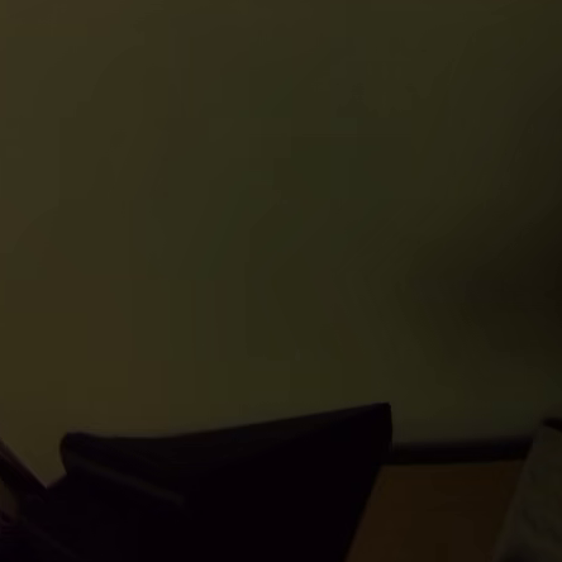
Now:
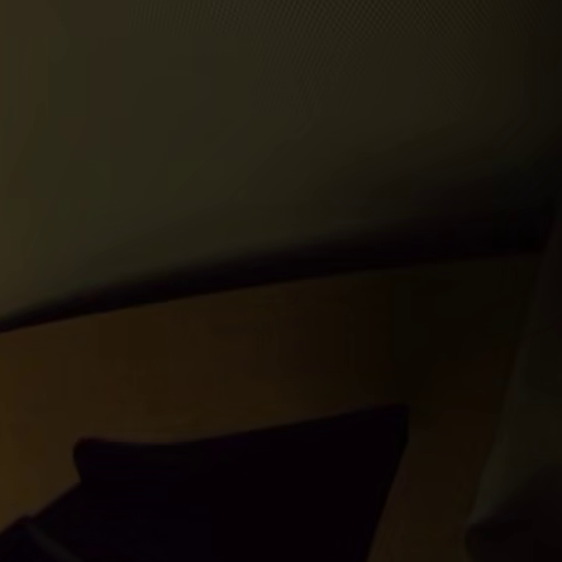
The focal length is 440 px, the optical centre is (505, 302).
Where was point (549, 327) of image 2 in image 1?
[525, 493]
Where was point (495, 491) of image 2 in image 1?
[500, 554]
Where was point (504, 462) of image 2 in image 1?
[504, 544]
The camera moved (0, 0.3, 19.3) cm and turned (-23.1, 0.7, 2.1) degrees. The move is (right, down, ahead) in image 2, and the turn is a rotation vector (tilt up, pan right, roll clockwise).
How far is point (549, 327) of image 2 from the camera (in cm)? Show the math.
Same point in image 1: (525, 493)
Lens distortion: too large to triangulate
Estimated depth: about 13.4 cm
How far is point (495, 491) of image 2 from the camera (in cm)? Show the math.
Same point in image 1: (500, 554)
Lens distortion: too large to triangulate
Estimated depth: about 11.0 cm
